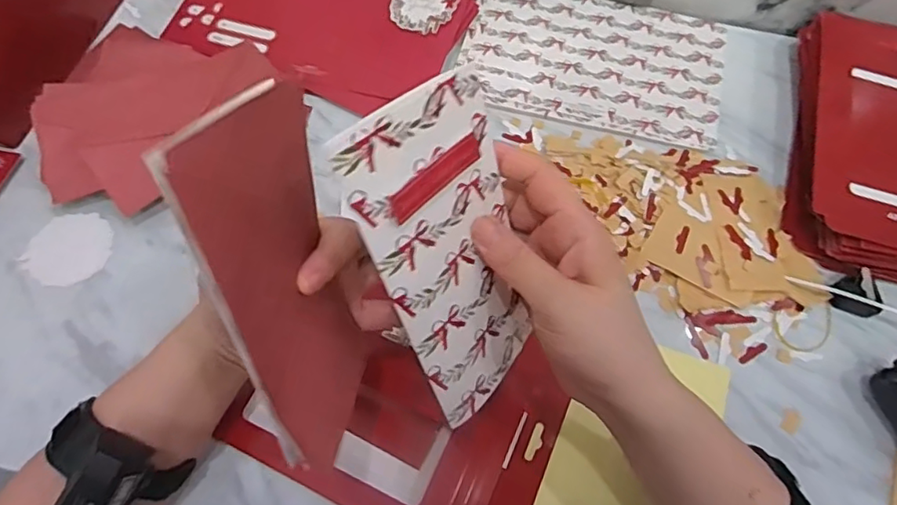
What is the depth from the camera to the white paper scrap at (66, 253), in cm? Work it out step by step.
Edge pixels: (18, 257), (109, 257)
Actual size across the line of sight ≈ 7.8 cm
Size in the image = 109 - 18 = 91 px
Focal length ≈ 570 px
Depth = focal length · actual size / size in the image = 570 · 7.8 / 91 = 48.9 cm
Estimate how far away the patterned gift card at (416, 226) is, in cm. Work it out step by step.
Edge pixels: (397, 97), (479, 410)
Actual size across the line of sight ≈ 16.3 cm
Size in the image = √((479 - 397)² + (410 - 97)²) = 324 px
Depth = focal length · actual size / size in the image = 570 · 16.3 / 324 = 28.7 cm
